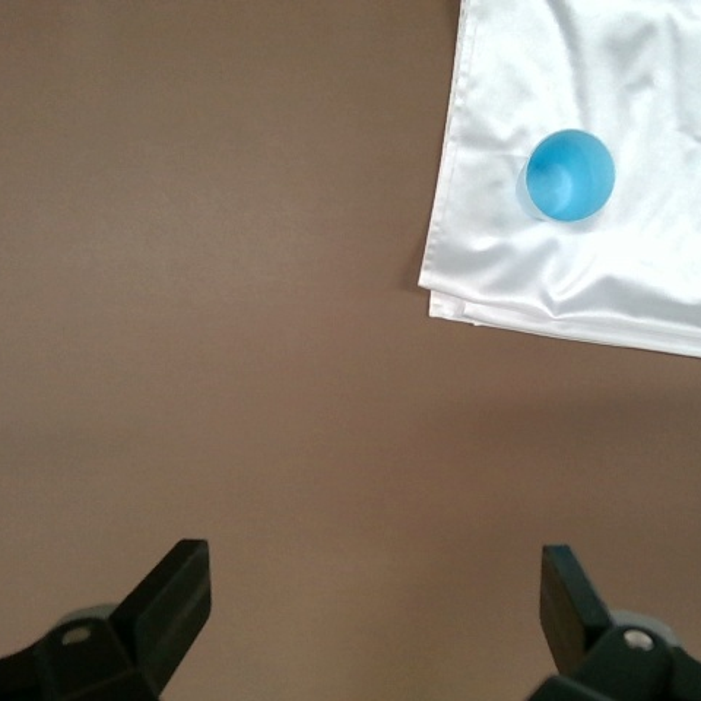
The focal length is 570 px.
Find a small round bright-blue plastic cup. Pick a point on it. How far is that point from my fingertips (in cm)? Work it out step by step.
Where the fingertips would meet: at (376, 570), depth ≈ 16.4 cm
Small round bright-blue plastic cup: at (571, 168), depth ≈ 53.2 cm
Forward = object depth - fingertip depth = 53.2 - 16.4 = 36.8 cm
Right of the fingertips ≈ 16.1 cm
Down from the fingertips ≈ -23.9 cm
Distance = √(forward² + right² + down²) = √(36.8² + 16.1² + (-23.9)²) = 46.7 cm
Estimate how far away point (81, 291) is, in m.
0.55
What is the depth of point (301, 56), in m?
0.53
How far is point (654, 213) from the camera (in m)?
0.55
